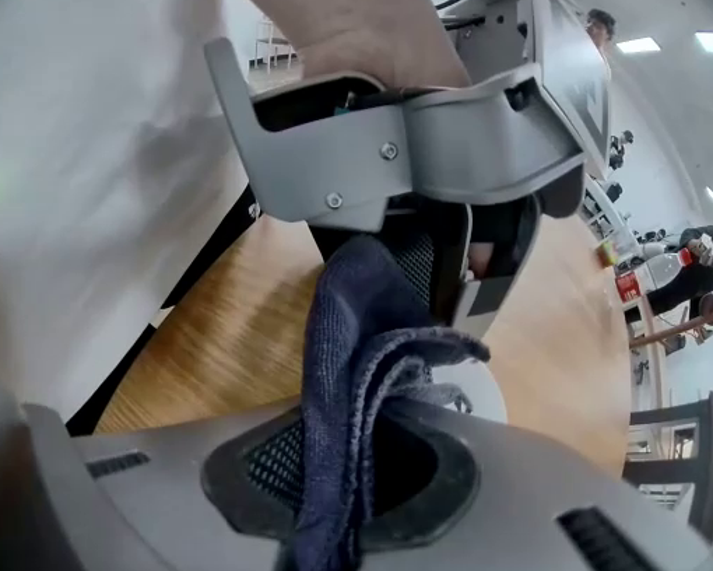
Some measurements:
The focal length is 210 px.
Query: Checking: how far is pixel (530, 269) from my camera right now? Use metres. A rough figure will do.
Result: approx. 0.24 m
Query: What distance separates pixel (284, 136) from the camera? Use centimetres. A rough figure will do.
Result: approx. 6 cm
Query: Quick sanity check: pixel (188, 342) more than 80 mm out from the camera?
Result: yep
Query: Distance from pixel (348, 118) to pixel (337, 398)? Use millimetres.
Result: approx. 94 mm
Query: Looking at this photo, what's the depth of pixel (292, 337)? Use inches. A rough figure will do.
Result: approx. 5 in
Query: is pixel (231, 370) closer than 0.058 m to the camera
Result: nope
